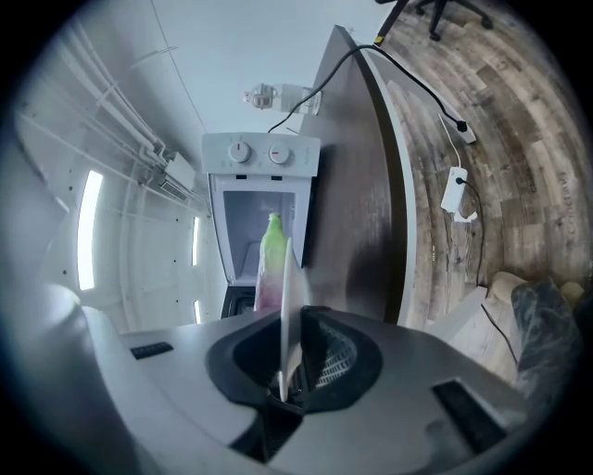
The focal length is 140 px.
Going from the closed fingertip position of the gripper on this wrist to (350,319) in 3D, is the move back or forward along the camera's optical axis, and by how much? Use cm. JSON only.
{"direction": "back", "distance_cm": 3.0}

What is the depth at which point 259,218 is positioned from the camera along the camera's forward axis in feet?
1.968

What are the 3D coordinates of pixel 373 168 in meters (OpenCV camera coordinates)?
(0.084, -0.073, 0.136)

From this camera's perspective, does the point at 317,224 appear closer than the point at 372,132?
No

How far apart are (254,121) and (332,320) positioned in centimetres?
248.2

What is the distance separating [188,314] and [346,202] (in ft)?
15.800

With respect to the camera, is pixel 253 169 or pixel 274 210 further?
pixel 274 210

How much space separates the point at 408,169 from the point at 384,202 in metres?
0.056

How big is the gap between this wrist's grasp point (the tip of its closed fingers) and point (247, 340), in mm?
53

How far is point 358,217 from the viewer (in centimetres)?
16.9

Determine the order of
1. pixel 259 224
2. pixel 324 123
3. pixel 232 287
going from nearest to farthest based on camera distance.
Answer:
1. pixel 324 123
2. pixel 232 287
3. pixel 259 224

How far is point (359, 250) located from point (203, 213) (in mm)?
4780

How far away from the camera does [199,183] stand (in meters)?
3.327

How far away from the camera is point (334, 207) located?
235 mm

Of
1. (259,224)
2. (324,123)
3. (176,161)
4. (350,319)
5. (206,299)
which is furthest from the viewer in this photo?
(206,299)

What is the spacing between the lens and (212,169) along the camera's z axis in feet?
0.790

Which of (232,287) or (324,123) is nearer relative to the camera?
(324,123)

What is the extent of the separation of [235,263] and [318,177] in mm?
342

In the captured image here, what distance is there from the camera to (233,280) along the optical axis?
0.411 metres

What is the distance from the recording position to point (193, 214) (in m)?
3.505

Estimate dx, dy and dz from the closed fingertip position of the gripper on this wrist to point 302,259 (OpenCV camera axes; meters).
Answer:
(0.021, 0.022, 0.313)

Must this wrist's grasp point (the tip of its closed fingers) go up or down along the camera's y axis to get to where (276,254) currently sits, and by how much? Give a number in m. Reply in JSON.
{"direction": "up", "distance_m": 0.035}

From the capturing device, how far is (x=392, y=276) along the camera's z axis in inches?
4.64

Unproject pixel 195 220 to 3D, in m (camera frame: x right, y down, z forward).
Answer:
(-2.494, -0.346, 2.968)

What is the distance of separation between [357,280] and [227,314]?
351 millimetres

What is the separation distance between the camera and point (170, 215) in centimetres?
262.8

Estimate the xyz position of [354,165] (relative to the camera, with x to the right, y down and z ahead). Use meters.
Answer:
(0.077, -0.094, 0.172)
